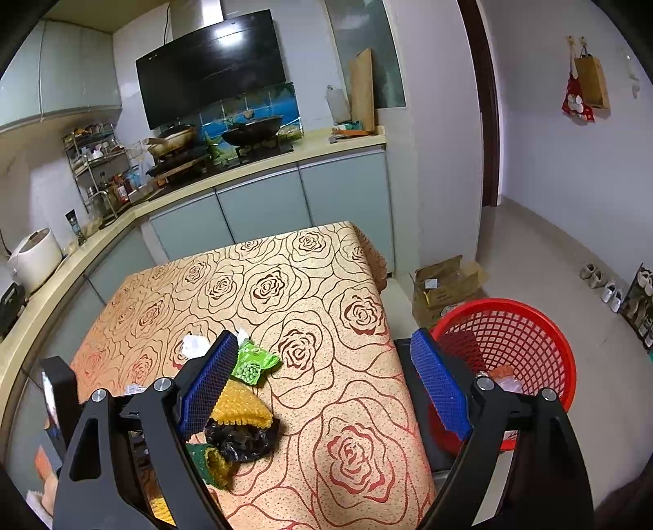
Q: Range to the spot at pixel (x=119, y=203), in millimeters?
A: Close to 992 mm.
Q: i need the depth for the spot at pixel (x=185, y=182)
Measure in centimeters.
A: Roughly 100.6 cm.
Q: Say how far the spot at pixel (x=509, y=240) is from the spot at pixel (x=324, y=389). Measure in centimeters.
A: The distance is about 179.8 cm.
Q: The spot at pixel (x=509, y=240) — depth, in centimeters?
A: It's 142.5 cm away.
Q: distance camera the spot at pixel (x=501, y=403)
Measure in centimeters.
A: It's 5.6 cm away.
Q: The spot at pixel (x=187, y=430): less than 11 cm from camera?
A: yes
